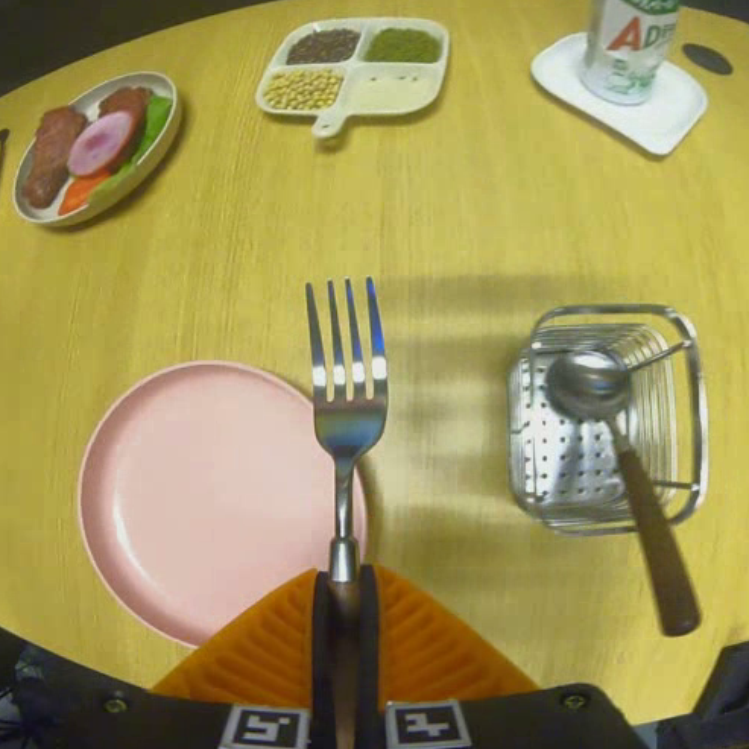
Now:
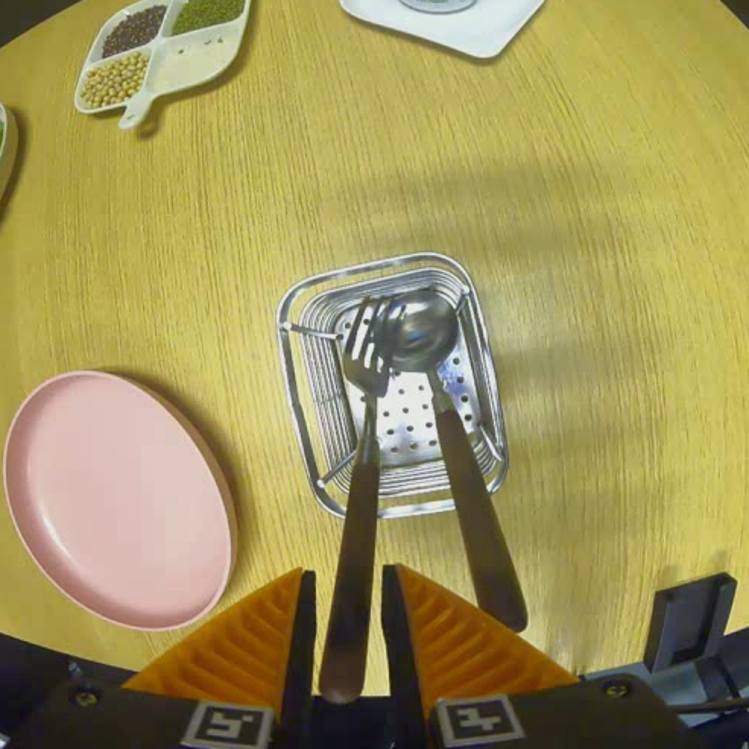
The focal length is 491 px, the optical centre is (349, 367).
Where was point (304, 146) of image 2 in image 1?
[494, 198]
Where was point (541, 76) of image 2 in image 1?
[697, 181]
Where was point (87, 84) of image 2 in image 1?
[271, 85]
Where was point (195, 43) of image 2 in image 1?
[388, 74]
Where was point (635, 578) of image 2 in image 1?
[711, 632]
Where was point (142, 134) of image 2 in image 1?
[324, 147]
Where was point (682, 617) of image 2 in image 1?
[738, 671]
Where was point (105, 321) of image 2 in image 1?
[252, 320]
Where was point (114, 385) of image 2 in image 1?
[264, 382]
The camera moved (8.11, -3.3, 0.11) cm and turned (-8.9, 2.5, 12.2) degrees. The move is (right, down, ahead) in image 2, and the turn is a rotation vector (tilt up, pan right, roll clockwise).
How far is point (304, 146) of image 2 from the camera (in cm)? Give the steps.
Match in image 1: (494, 198)
Lens distortion: too large to triangulate
Estimated depth ≈ 28.9 cm
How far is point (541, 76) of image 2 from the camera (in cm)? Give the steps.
Match in image 1: (697, 181)
Lens distortion: too large to triangulate
Estimated depth ≈ 25.3 cm
